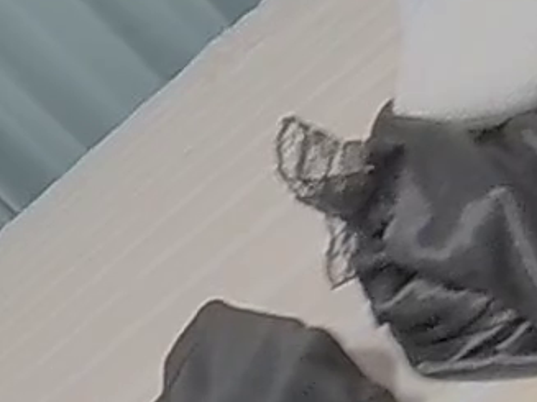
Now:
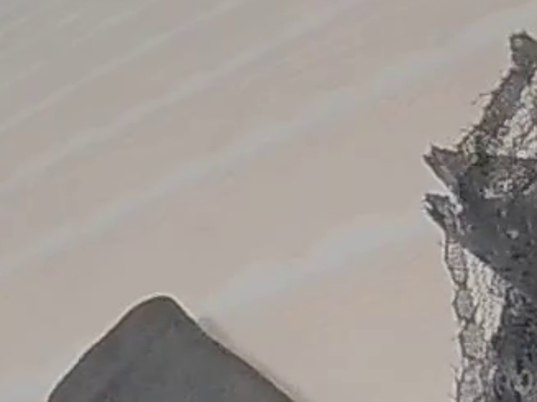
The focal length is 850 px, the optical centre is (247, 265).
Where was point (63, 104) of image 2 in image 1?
[154, 236]
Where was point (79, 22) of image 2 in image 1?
[157, 182]
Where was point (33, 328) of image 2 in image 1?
[154, 355]
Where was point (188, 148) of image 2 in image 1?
[232, 236]
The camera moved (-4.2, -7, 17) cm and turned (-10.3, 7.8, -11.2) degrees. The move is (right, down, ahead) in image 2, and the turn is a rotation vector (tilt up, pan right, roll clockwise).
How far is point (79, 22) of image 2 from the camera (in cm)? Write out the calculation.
Match in image 1: (157, 182)
Lens distortion: too large to triangulate
Depth by eye: about 55.1 cm
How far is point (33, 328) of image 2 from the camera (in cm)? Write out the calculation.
Match in image 1: (154, 355)
Lens distortion: small
Corrected for the turn = (154, 355) rotated by (10.3, -7.8, 11.2) degrees = (34, 171)
Disparity in y = 171 - 328 = -157 px
Pixels from centre = 171 - 265 = -94 px
Depth = (focal length * move down - pixels from centre * move ahead) / disparity = (850 * (-7) - (-94) * 17) / (-157) = (-5950 - (-1598)) / (-157) = -4352 / (-157) = 27.7 cm
